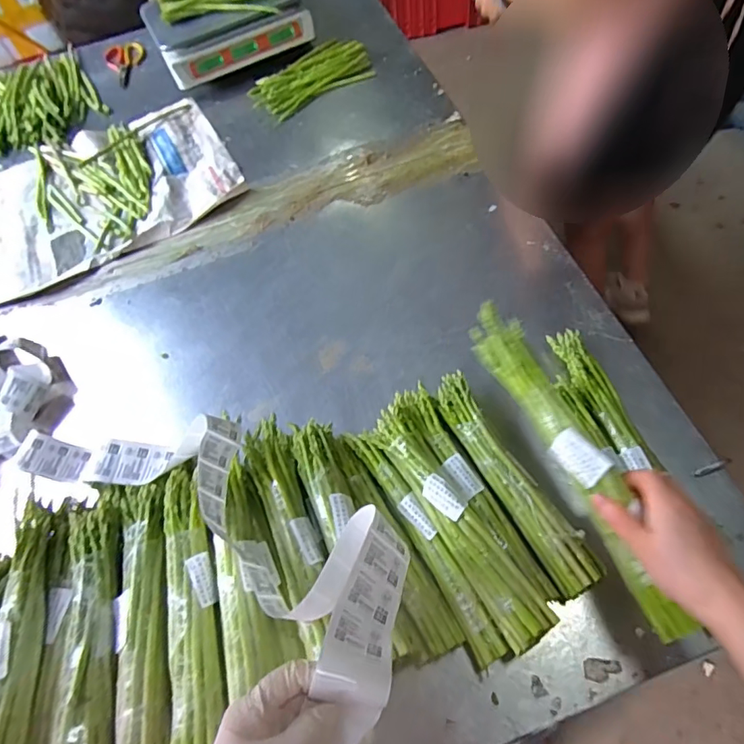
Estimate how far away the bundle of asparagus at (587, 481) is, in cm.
47.0
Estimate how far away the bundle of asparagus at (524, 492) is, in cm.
56.1
